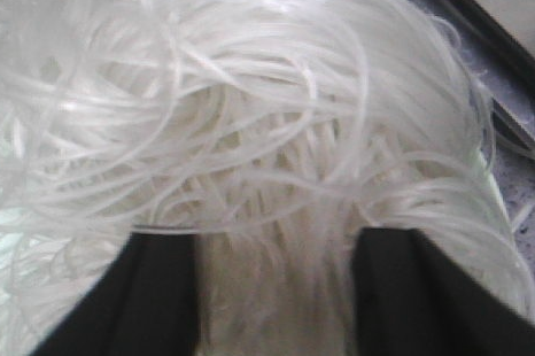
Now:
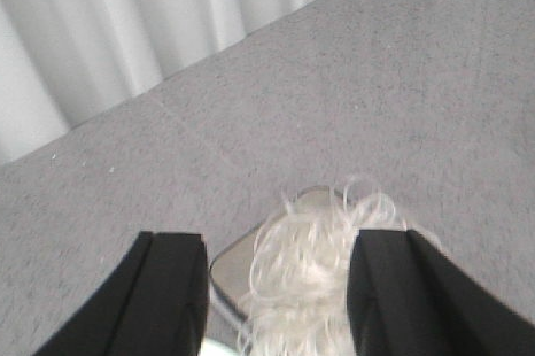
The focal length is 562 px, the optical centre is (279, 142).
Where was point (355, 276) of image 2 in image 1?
on the gripper
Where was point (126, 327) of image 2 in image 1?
on the gripper
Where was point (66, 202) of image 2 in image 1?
out of view
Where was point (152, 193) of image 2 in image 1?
out of view
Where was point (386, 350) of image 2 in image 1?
on the gripper
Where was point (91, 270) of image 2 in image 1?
out of view
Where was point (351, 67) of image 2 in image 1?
out of view
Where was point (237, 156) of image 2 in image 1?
out of view
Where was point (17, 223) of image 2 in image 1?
out of view
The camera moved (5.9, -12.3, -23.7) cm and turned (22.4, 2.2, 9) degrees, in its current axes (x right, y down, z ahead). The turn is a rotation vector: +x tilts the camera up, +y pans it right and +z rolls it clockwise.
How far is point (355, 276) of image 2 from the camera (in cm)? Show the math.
Same point in image 1: it moves with the camera, so can't triangulate
Depth ≈ 11.1 cm
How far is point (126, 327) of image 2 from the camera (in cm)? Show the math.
Same point in image 1: it moves with the camera, so can't triangulate
Depth ≈ 8.5 cm
